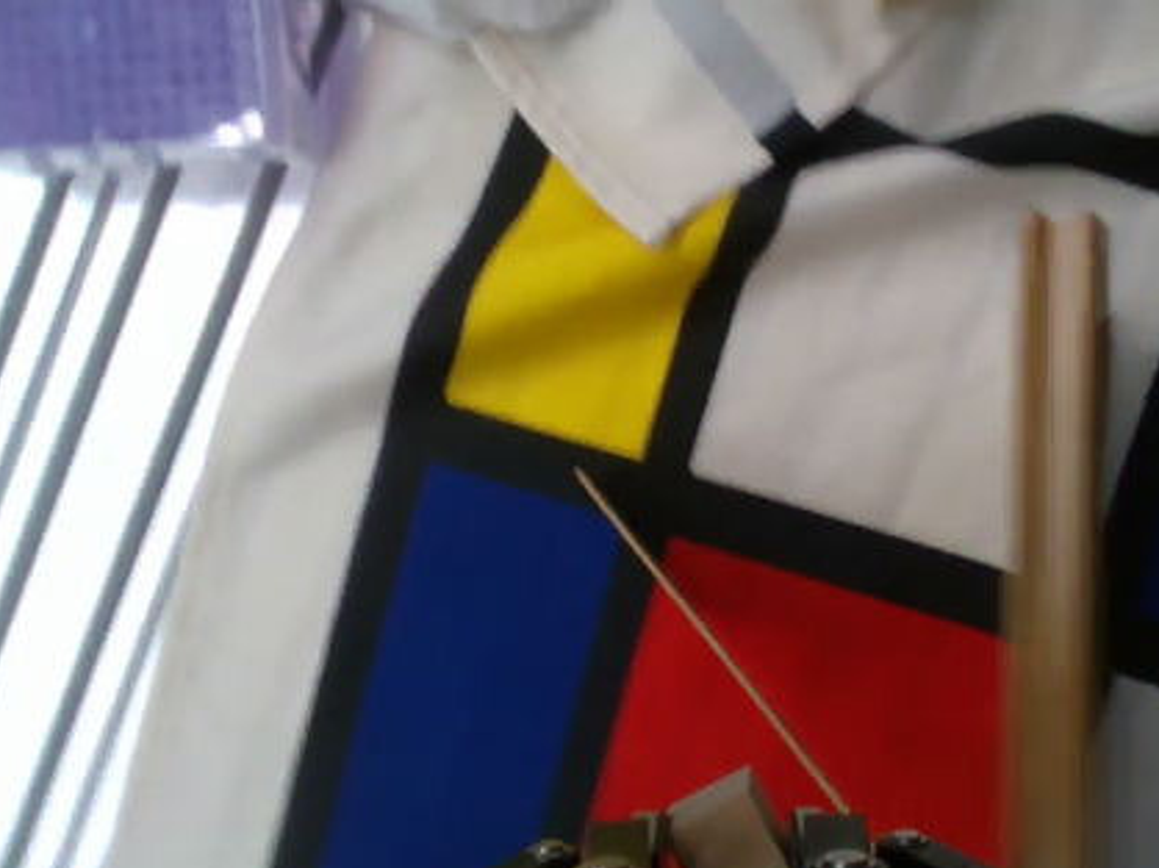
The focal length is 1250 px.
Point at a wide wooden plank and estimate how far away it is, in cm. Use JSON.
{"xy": [1057, 556], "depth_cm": 25.2}
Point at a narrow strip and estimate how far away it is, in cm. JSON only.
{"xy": [711, 639], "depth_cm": 50.8}
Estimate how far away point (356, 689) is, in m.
0.518
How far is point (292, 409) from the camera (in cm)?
50.6
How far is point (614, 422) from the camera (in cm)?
50.7
